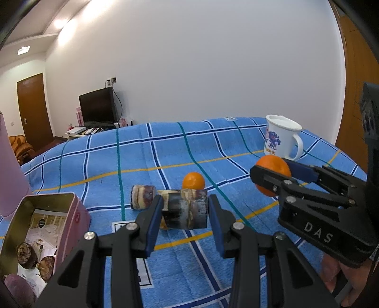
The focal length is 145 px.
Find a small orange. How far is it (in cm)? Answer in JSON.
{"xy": [193, 180], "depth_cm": 21.4}
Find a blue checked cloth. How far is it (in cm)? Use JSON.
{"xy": [213, 147], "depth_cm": 33.7}
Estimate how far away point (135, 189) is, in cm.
18.7
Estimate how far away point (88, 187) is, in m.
0.231
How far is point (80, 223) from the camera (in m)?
0.140
